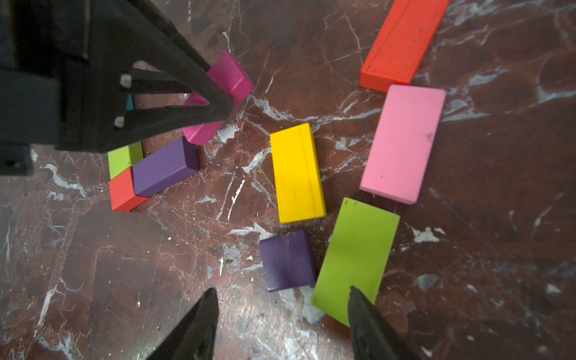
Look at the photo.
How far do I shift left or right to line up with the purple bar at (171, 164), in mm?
Best guess: 95 mm to the left.
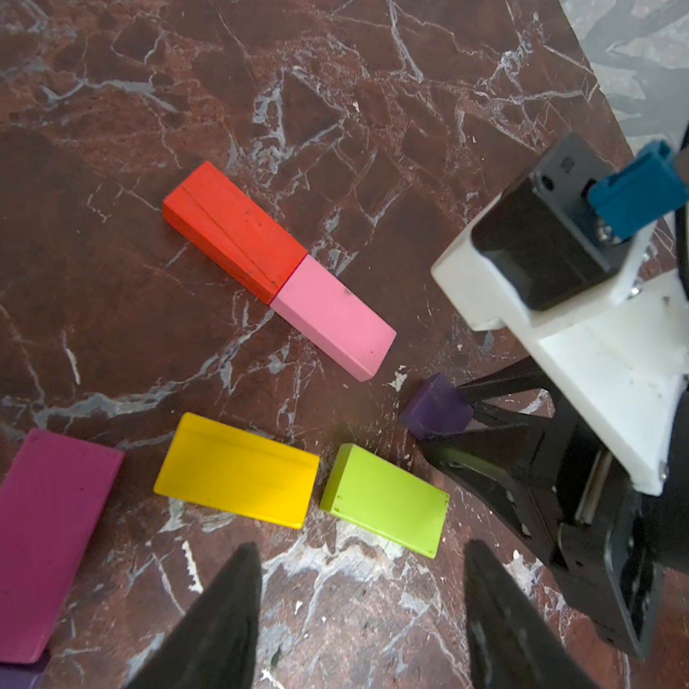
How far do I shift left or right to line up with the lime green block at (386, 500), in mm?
Best guess: 11 mm to the right.
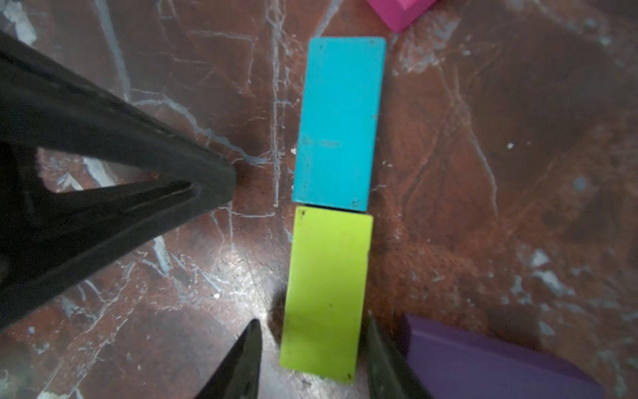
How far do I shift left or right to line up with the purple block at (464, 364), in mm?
Best guess: 53 mm to the right.
